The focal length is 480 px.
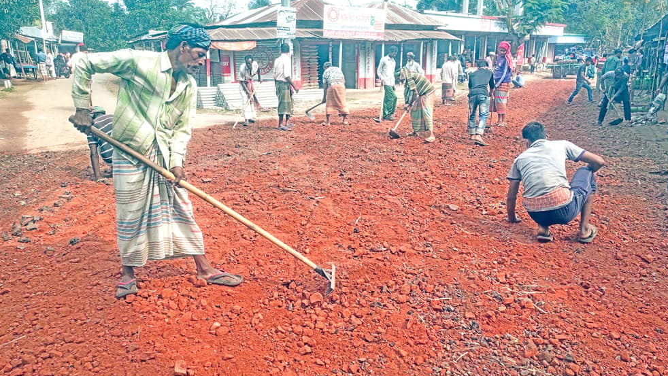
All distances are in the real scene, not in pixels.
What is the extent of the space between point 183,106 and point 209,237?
154cm

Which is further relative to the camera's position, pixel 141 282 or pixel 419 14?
pixel 419 14

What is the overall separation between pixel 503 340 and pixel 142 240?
92.8 inches

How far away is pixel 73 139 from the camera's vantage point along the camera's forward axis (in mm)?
9396

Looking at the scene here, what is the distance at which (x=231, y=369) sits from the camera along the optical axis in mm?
2593

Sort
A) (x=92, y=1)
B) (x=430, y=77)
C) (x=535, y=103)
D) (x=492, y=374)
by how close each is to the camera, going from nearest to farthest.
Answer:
1. (x=492, y=374)
2. (x=535, y=103)
3. (x=430, y=77)
4. (x=92, y=1)

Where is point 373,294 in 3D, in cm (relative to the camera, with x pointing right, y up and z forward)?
(27, -74, 334)

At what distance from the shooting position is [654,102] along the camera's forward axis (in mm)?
10798

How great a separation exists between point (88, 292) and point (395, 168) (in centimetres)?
437

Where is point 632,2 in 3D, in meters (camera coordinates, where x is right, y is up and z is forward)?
(9.65, 5.99, 15.43)

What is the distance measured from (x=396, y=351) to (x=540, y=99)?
15.0m

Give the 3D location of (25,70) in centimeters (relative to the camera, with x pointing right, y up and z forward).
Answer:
(-1605, 612, 2511)

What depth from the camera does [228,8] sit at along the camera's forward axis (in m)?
46.4

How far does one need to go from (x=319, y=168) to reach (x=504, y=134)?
4290 mm

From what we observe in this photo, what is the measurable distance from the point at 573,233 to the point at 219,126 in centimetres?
837

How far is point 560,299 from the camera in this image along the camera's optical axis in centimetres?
322

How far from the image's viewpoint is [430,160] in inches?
283

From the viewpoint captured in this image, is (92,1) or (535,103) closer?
(535,103)

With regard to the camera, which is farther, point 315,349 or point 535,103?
point 535,103

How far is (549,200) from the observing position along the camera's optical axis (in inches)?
156

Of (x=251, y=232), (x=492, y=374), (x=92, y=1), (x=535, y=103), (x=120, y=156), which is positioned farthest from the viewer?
(x=92, y=1)

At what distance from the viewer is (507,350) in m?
2.73

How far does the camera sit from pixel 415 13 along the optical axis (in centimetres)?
2549
